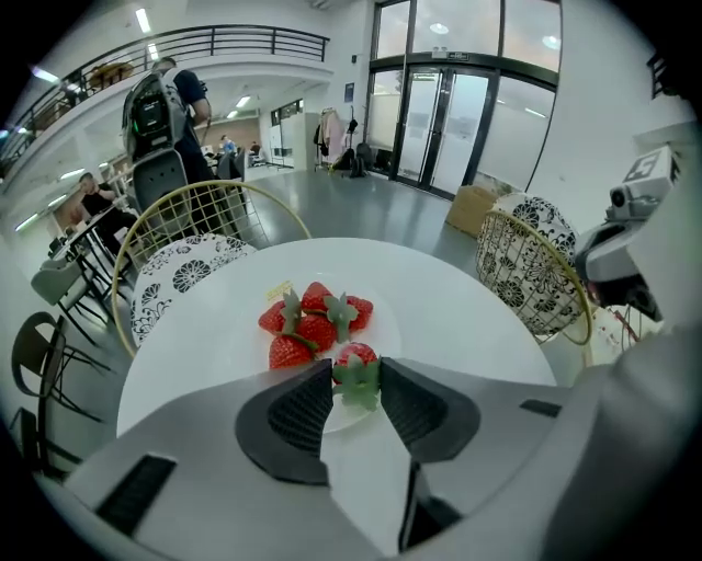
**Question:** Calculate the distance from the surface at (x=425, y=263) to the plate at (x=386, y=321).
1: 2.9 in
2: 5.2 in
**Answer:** 2

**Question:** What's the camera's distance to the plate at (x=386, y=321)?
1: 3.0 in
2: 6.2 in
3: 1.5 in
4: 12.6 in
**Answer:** 2

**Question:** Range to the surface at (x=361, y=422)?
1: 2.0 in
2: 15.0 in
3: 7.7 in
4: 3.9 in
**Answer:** 4

